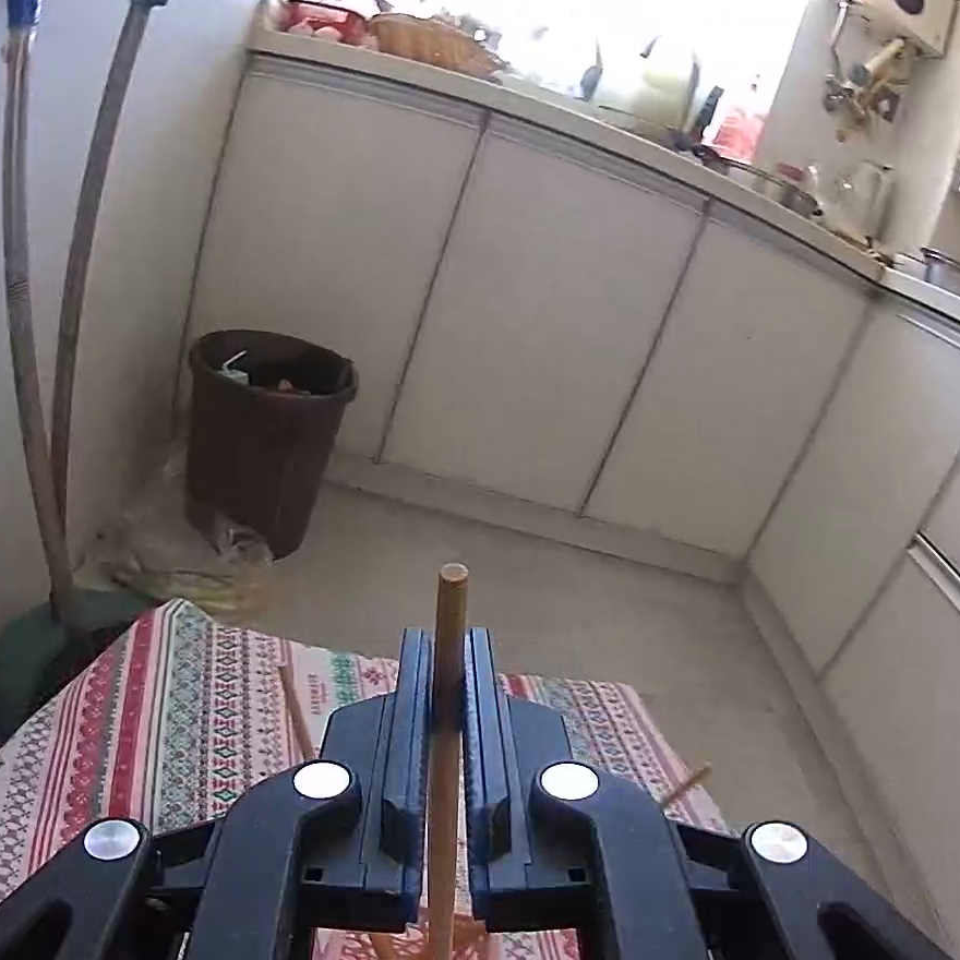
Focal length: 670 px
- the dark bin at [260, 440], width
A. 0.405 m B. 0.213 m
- B.
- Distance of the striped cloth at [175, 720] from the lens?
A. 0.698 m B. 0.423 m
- B.
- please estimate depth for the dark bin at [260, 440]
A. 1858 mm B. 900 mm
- B.
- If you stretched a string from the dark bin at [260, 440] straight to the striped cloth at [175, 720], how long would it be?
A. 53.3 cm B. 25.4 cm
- A.
